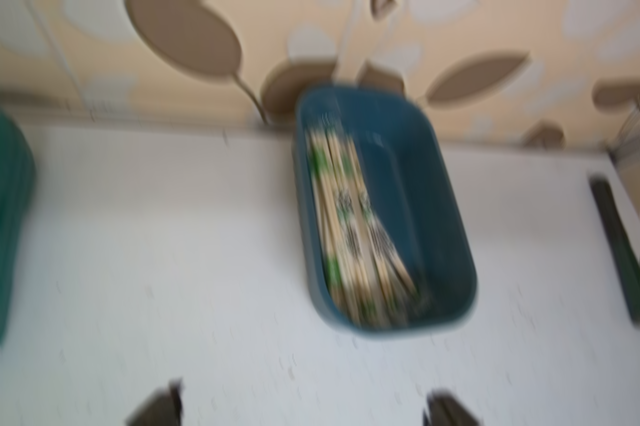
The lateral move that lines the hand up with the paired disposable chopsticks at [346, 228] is 46mm right.
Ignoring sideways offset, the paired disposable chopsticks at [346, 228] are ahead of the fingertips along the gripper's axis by 246mm.
